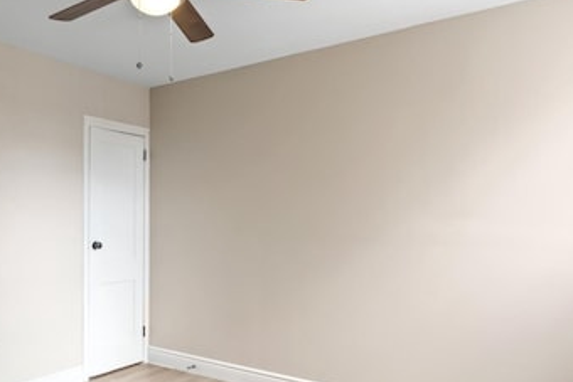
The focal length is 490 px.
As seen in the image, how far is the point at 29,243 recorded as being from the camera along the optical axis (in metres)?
3.17

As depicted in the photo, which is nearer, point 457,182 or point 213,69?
point 457,182

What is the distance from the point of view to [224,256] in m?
3.88

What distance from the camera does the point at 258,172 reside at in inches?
149

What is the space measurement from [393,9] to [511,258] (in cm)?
155

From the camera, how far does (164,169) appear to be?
166 inches

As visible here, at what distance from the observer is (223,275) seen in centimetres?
387

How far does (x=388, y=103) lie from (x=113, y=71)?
210 centimetres

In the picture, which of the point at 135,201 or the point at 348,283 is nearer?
the point at 348,283

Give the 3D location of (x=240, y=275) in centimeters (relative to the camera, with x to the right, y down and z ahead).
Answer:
(-38, 67, 380)

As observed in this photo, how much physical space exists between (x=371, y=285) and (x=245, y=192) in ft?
3.87

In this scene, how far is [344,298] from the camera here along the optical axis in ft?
11.2

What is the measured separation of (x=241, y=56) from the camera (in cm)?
366

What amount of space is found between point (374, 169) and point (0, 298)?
2.65 metres

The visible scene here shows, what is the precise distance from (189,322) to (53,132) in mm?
1904

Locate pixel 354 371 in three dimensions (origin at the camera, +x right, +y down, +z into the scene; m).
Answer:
(0.44, 1.22, 3.33)

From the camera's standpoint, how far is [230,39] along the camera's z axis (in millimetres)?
3314

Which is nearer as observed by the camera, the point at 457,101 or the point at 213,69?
the point at 457,101

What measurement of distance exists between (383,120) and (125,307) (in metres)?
2.52

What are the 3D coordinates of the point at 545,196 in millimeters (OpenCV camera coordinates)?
(1335, 46, 2931)

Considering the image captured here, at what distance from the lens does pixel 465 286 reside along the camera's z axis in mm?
3078
